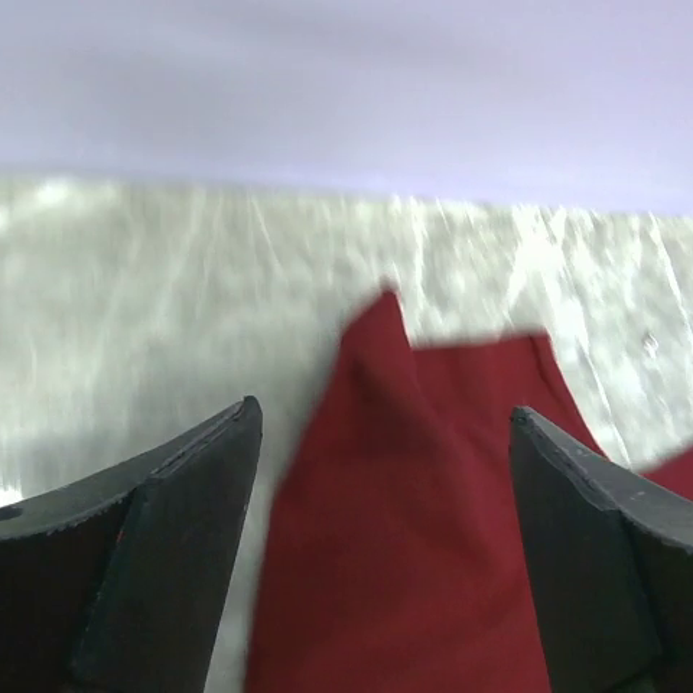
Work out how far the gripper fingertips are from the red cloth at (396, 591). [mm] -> 131
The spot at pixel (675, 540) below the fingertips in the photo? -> yes
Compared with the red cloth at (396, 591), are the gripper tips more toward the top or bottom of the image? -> top
